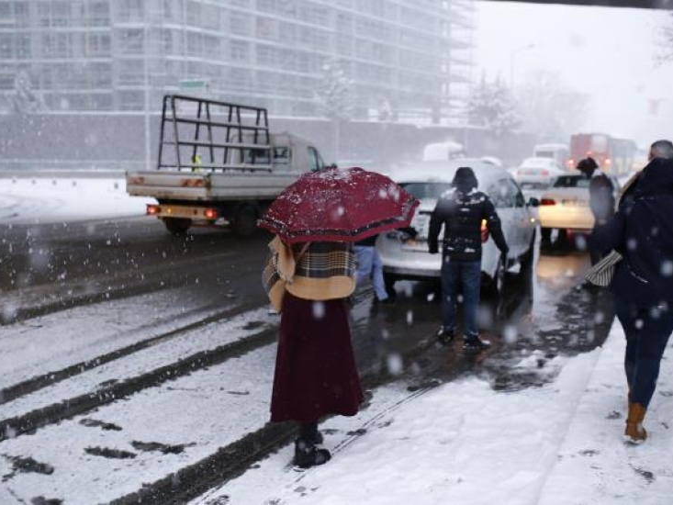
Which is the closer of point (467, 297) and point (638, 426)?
point (638, 426)

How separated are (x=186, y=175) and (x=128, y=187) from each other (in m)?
1.61

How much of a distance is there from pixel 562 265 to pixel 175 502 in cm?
1004

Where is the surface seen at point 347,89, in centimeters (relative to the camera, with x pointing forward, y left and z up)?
(7118, -115, 1703)

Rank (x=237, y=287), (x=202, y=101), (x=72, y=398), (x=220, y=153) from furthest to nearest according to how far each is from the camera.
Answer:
(x=220, y=153), (x=202, y=101), (x=237, y=287), (x=72, y=398)

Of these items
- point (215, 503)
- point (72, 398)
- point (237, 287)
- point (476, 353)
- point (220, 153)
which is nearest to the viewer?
point (215, 503)

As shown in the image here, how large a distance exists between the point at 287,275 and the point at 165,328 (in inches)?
150

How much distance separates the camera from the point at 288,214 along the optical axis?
4083 millimetres

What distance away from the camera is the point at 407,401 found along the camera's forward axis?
540 centimetres

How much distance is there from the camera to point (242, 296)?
937cm

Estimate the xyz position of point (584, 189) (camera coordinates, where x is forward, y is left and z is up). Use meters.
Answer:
(14.58, -5.31, 1.35)

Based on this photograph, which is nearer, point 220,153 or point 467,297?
point 467,297

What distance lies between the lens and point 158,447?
4.57m

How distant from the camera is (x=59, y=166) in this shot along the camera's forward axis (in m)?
58.4

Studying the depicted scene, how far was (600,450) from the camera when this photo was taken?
432cm

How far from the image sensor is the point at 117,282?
10.0 metres

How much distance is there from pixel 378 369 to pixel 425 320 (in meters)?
2.00

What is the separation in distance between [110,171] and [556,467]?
53317 mm

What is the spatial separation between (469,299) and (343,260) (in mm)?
3105

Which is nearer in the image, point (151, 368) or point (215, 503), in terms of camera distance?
point (215, 503)

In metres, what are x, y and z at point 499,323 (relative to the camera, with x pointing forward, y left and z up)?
(8.06, -1.92, -0.84)

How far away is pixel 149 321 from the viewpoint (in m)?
7.79

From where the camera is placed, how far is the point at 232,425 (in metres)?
4.97
